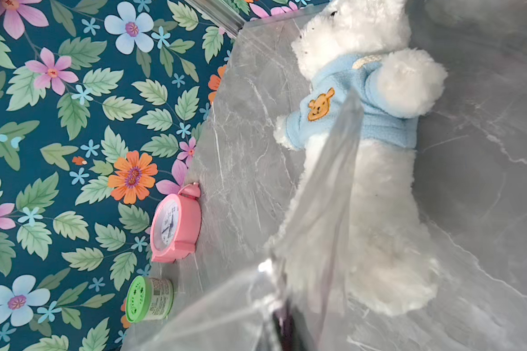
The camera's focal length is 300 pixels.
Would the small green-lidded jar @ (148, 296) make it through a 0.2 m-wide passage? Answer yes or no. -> yes
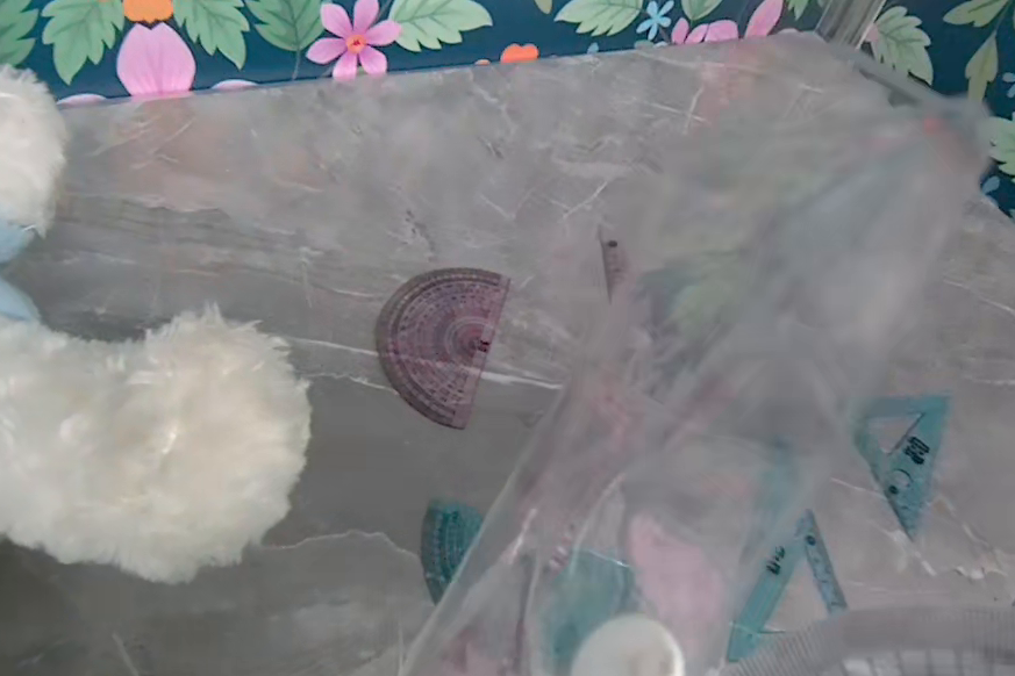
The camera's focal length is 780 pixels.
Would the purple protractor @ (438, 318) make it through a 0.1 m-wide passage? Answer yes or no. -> yes
